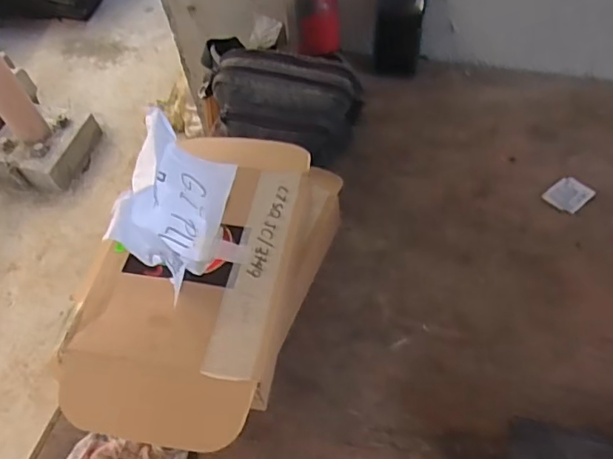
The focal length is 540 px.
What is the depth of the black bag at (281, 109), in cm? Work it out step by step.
Edges: (199, 90), (357, 118)
True span ≈ 25.1 cm
Span in pixels = sqrt((357 - 199)^2 + (118 - 90)^2) = 160 px
Distance from the camera = focal length * true span / span in pixels = 540 * 25.1 / 160 = 84.7 cm
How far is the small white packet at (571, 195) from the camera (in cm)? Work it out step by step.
Edges: (541, 197), (595, 192)
True span ≈ 8.0 cm
Span in pixels = sqrt((595 - 541)^2 + (197 - 192)^2) = 54 px
Distance from the camera = focal length * true span / span in pixels = 540 * 8.0 / 54 = 80.0 cm
